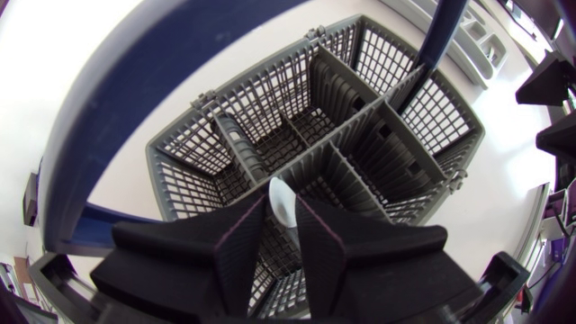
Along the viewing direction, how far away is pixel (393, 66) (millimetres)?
The camera is 260 mm from pixel (393, 66).
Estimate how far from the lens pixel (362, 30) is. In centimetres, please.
Depth: 15.3 cm.
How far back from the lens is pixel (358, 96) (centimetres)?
Its depth is about 14.5 cm.
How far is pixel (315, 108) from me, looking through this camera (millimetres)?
224 mm, roughly.
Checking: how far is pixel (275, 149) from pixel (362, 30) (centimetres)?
It's about 15.3 cm.
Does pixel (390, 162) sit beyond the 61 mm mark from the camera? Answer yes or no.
Yes.
